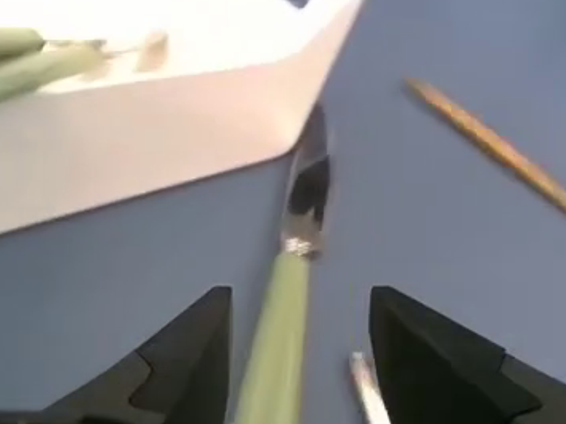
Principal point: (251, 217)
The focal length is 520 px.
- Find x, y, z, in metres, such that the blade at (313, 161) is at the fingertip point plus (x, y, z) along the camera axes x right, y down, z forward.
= [0.018, -0.045, 0.126]
